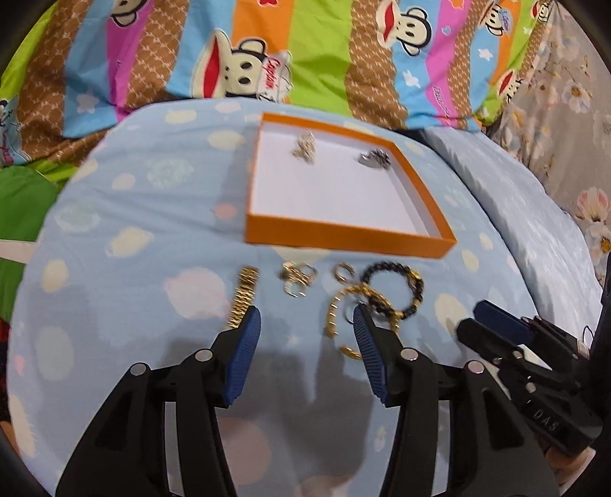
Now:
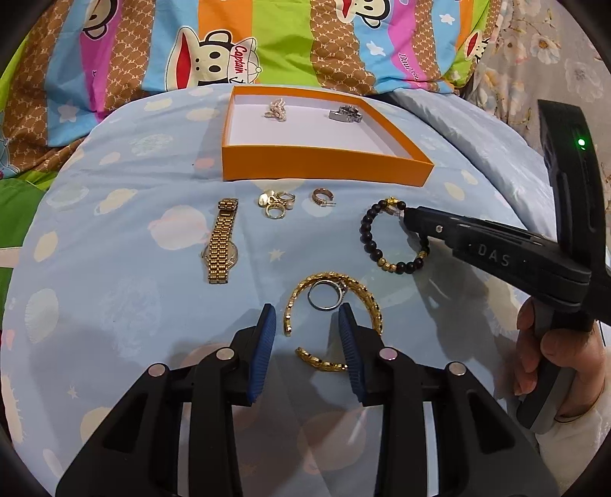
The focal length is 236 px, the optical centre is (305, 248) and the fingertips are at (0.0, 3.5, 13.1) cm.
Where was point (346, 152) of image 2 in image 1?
[371, 230]
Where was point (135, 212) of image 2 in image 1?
[150, 265]
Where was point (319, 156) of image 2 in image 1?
[343, 232]
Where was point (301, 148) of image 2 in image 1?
[327, 224]
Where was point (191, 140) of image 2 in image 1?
[213, 177]
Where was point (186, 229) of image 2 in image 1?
[203, 296]
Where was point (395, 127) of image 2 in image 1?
[423, 185]
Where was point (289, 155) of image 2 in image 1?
[317, 229]
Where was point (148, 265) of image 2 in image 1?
[165, 332]
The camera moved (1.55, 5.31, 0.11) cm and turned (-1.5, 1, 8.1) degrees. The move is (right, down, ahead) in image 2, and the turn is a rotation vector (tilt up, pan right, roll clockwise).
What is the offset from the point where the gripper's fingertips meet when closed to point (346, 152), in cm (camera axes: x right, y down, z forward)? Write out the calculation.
Match in image 1: (371, 230)
Lens distortion: too large to triangulate
Depth by eye ≈ 18.3 cm
Right of the camera ≈ 3.4 cm
Down from the camera ≈ -7.9 cm
Offset = (right, down, depth) − fingertips = (3.4, -7.9, 18.3) − (0.0, 3.5, 13.1) = (3.4, -11.4, 5.2) cm
Is that point where the fingertips would close? no
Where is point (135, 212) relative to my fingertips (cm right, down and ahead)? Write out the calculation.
Match in image 1: (150, 265)
Lens distortion: too large to triangulate
Depth by eye ≈ 14.9 cm
Right of the camera ≈ -13.4 cm
Down from the camera ≈ -2.8 cm
Offset = (right, down, depth) − fingertips = (-13.4, -2.8, 14.9) − (0.0, 3.5, 13.1) = (-13.4, -6.3, 1.8) cm
Is that point where the fingertips would close? no
